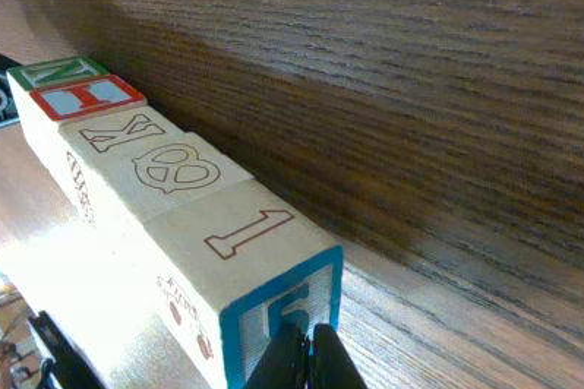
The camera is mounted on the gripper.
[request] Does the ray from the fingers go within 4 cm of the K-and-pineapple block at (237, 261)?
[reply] Yep.
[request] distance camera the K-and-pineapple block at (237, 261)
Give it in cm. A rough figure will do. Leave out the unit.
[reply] 9
